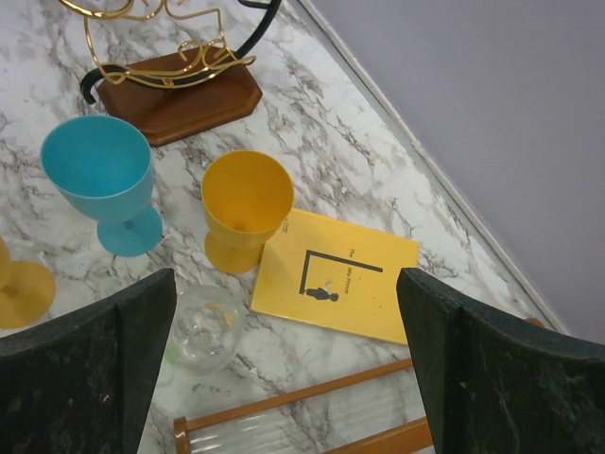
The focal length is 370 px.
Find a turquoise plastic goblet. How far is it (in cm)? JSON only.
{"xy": [95, 175], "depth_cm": 36.4}
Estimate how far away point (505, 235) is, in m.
0.589
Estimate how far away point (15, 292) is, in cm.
39.9
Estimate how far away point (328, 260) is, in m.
0.493
